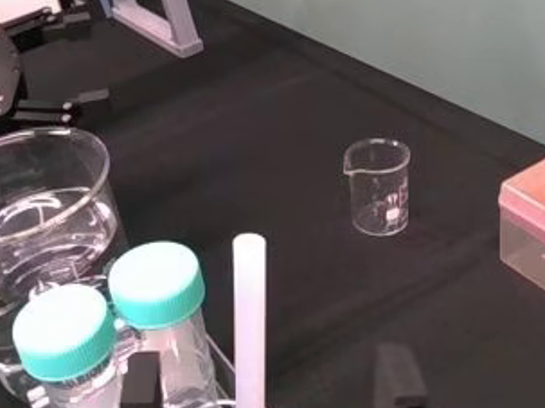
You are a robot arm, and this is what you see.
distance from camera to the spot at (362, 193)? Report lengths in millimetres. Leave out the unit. 435
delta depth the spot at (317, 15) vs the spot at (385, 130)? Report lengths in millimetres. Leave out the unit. 610
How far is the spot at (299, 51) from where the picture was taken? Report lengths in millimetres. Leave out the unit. 672
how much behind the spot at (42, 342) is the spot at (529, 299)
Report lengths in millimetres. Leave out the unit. 158
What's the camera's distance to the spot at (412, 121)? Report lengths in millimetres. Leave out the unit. 552
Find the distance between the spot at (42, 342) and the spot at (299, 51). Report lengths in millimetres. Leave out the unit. 485
